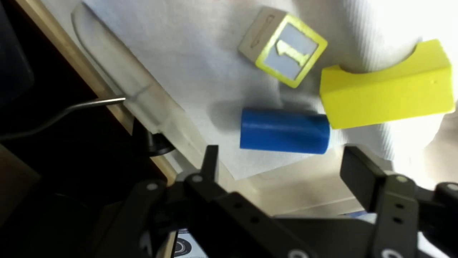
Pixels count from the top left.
[INFO] the yellow arch block @ 388,93 depth from viewpoint: 14.0 cm
[INFO] the blue block @ 284,131 width (real): 3.0 cm
[INFO] true length of the blue block @ 284,131: 6.2 cm
[INFO] the takeaway pack depth: 25.0 cm
